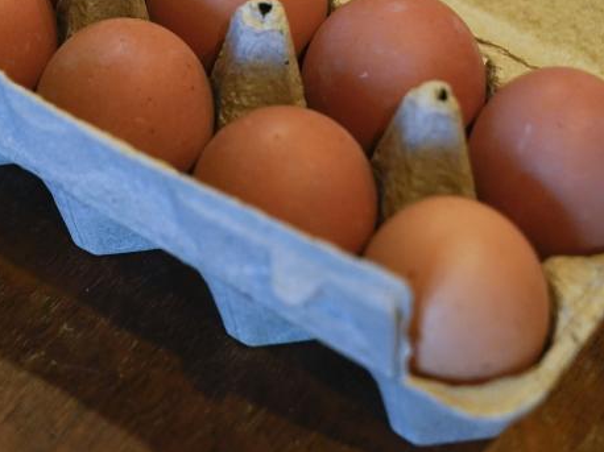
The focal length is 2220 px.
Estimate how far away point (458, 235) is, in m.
0.482
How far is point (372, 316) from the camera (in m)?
0.460
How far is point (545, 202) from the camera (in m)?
0.501
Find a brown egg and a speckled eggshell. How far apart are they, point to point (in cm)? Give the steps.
Brown egg: at (466, 289), depth ≈ 47.5 cm
Speckled eggshell: at (563, 162), depth ≈ 50.0 cm
Difference across the image ≈ 3.6 cm
Depth difference = 50.0 - 47.5 = 2.5 cm
Total distance = √(difference across the image² + depth difference²) = √(3.6² + 2.5²) = 4.4 cm
